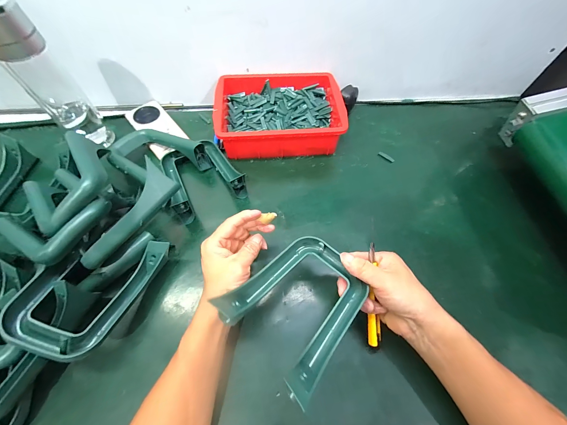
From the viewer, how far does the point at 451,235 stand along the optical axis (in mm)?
417

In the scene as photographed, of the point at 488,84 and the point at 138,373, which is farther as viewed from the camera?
the point at 488,84

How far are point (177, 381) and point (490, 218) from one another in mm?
538

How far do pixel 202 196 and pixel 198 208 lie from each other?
2.5cm

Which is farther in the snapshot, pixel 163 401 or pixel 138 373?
pixel 138 373

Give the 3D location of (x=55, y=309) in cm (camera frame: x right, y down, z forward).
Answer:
(-28.7, 12.2, 30.2)

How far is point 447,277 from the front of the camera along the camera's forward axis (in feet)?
1.248

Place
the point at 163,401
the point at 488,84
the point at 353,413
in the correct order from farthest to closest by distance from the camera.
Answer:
1. the point at 488,84
2. the point at 353,413
3. the point at 163,401

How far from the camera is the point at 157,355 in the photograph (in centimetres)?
33.4

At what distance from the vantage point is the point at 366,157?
496 millimetres

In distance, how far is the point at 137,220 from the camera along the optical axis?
325mm

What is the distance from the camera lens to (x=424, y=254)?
39.8 centimetres

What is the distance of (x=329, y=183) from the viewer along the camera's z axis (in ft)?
1.519

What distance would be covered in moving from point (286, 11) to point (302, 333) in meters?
0.687

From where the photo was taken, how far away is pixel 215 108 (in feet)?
1.508

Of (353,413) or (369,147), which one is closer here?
(353,413)

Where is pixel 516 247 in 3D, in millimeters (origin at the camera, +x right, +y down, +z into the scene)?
(397, 59, 411)

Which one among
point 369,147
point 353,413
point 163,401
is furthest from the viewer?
point 369,147

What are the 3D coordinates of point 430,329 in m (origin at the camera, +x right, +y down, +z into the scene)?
(0.160, 0.127, 0.262)

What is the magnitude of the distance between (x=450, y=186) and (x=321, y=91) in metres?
0.332

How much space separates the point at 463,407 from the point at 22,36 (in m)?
0.728

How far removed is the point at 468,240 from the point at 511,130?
0.717 feet

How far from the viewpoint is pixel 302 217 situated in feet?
1.408
